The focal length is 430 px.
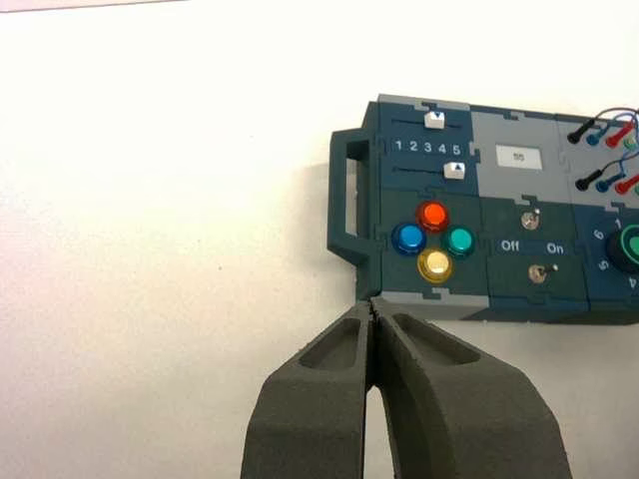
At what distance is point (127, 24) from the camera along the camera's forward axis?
0.56 meters

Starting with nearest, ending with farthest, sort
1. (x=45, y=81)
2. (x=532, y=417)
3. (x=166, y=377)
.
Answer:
(x=532, y=417) → (x=166, y=377) → (x=45, y=81)

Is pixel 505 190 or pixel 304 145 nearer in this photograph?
pixel 505 190

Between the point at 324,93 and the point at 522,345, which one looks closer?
the point at 522,345

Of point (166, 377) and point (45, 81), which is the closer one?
point (166, 377)

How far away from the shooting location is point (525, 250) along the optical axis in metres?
0.41

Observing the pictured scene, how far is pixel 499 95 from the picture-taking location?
0.57 meters

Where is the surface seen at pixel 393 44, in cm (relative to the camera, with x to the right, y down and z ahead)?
(10.2, -26.6, 58.3)

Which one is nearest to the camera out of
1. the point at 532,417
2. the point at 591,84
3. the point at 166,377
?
the point at 532,417

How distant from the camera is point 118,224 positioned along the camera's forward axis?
468 millimetres

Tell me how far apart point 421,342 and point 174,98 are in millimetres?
506

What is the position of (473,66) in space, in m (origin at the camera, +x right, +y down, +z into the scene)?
(0.213, -0.239, 0.584)

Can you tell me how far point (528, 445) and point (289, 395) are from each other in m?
0.04

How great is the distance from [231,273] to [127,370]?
13.3cm

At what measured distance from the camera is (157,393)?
41.6 centimetres

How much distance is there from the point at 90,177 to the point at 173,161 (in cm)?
8.8

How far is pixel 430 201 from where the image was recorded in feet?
1.36

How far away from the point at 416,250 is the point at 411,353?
30.7cm

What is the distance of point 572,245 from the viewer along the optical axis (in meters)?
0.41

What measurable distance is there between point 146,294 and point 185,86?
25.7cm

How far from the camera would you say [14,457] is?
39.0 centimetres

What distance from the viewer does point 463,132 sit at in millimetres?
446

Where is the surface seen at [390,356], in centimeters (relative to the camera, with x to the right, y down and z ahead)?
(1.8, 3.0, 10.9)
